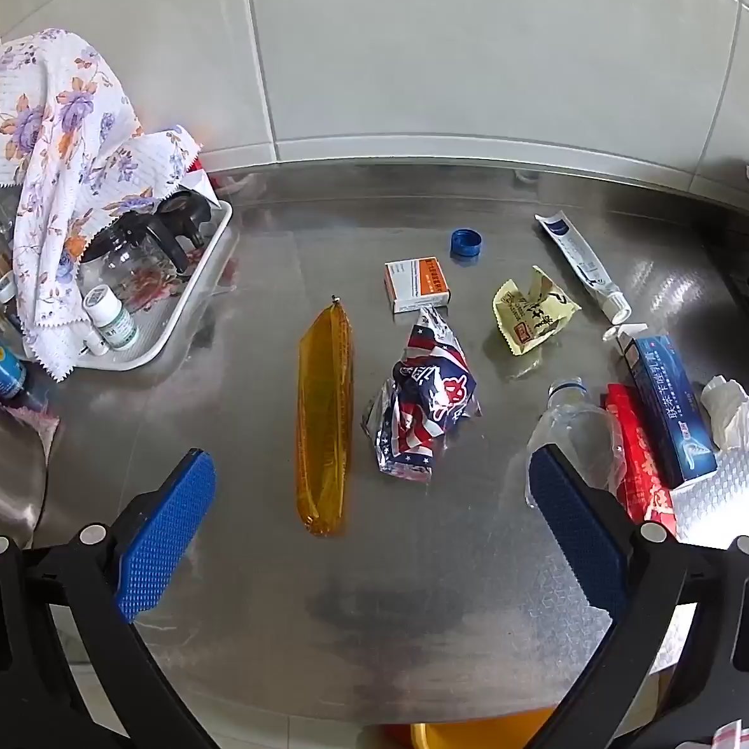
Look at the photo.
Input: What's the overall length of the crumpled flag wrapper at pixel (429, 399)?
a. 0.098 metres
b. 0.192 metres
Output: a. 0.098 metres
Input: Which is closer to the camera if you compare the crumpled flag wrapper at pixel (429, 399) and the orange sleeve at pixel (324, 419)?
a. the crumpled flag wrapper
b. the orange sleeve
Output: a. the crumpled flag wrapper
Input: How far away does the tray at pixel (197, 298) sit from the point where this was shot?
a. 0.230 metres
b. 0.372 metres
Output: b. 0.372 metres
